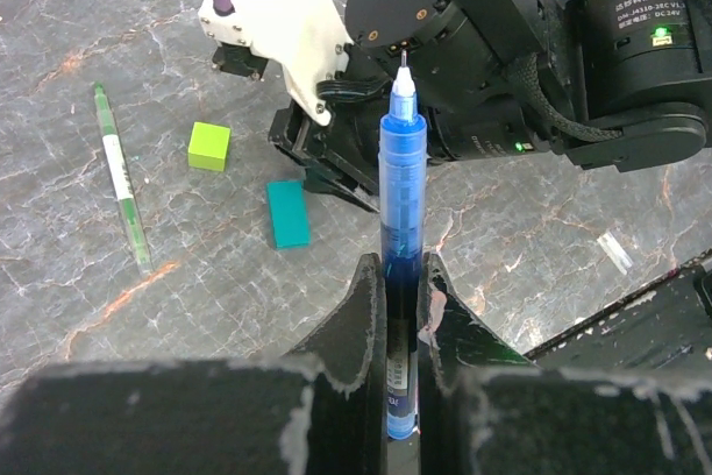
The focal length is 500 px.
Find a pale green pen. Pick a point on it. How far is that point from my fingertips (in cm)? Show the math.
Where the fingertips would meet: pixel (405, 265), depth ~ 14.9 cm
Pale green pen: pixel (121, 176), depth ~ 34.3 cm
Ahead = object depth - fingertip depth = 34.3 - 14.9 = 19.4 cm
Right of the fingertips ~ -19.7 cm
Down from the fingertips ~ -3.7 cm
Total distance = sqrt(ahead**2 + right**2 + down**2) = sqrt(19.4**2 + (-19.7)**2 + (-3.7)**2) = 27.9 cm
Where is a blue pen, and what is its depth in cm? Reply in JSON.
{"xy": [400, 201], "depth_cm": 10.6}
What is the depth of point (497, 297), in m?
0.43
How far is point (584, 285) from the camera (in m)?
0.46
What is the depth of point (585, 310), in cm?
45.5
